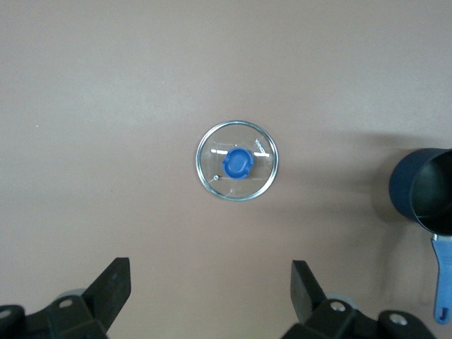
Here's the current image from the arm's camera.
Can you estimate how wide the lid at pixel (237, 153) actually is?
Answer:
0.173m
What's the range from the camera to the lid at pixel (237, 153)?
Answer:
0.529m
